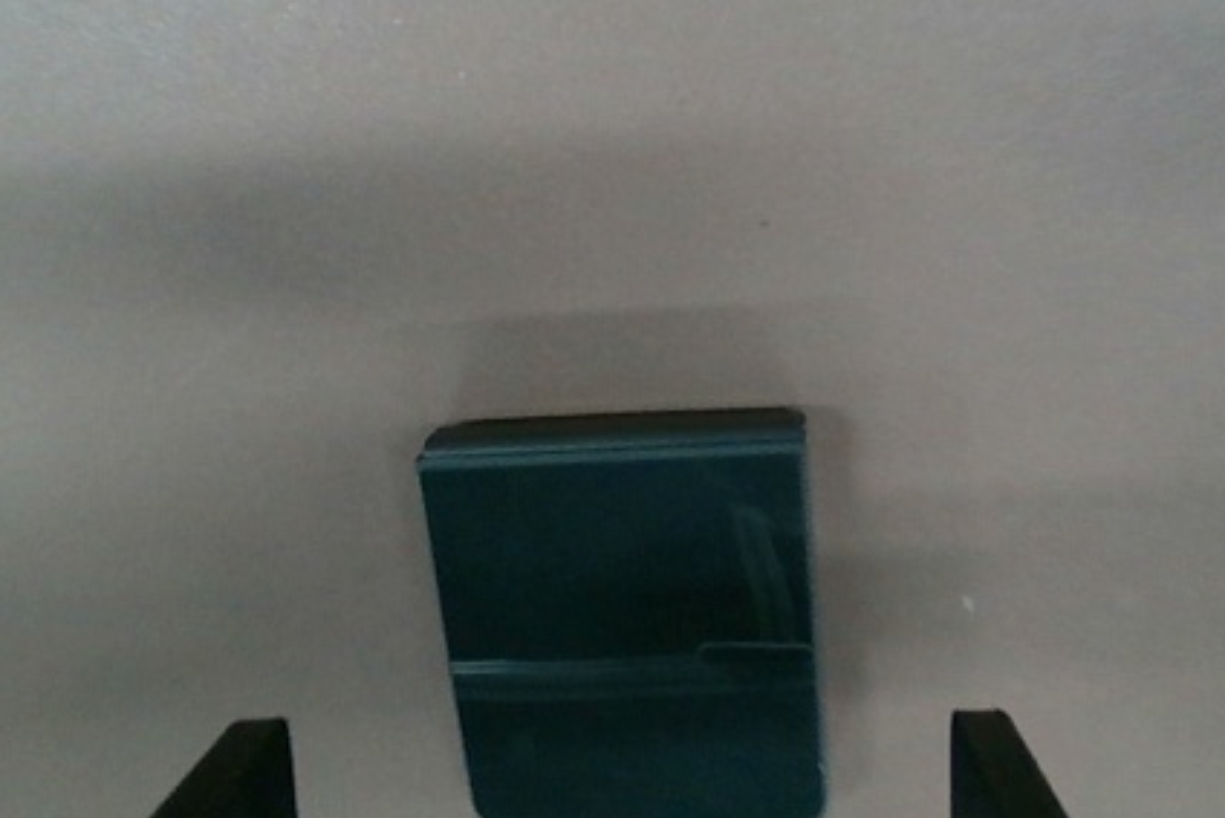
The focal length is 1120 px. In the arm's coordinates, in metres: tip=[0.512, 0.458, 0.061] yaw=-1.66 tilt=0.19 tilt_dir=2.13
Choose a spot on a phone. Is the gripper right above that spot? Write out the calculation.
Phone: at (625, 622)
Going straight down, the gripper lands at: (669, 606)
Error right in the image ≈ -0.008 m
Error up in the image ≈ -0.004 m
Image right, in the arm's axes = (cos(yaw), sin(yaw)) = (cos(-1.66), sin(-1.66)) = (-0.089, -0.996)
Image up, in the arm's axes = (-sin(yaw), cos(yaw)) = (0.996, -0.089)
Move = error right * image right + error up * image up = -0.008 * (-0.089, -0.996) + (-0.004) * (0.996, -0.089) = (-0.003, 0.008) m
Goal = tip + move = (0.512, 0.458) + (-0.003, 0.008) = (0.509, 0.466) m
Length of the move = sqrt((-0.003)^2 + 0.008^2) = 0.009 m
Lined up (within 0.02 m)? 0.009 < 0.02, so yes
